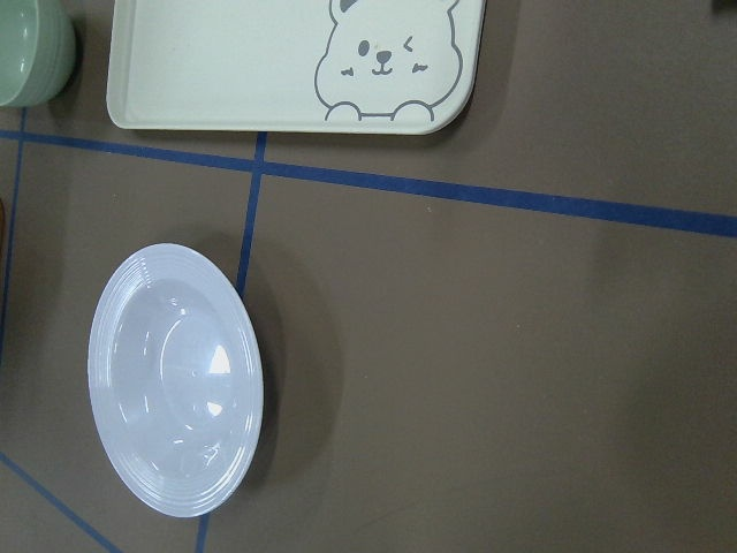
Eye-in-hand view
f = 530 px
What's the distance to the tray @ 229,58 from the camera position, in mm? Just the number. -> 439
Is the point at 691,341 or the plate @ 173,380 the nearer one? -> point at 691,341
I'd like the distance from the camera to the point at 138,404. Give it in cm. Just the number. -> 47.7
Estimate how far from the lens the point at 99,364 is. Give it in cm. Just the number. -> 48.7
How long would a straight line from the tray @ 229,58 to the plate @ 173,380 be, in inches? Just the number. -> 11.1
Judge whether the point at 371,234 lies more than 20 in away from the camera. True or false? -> false
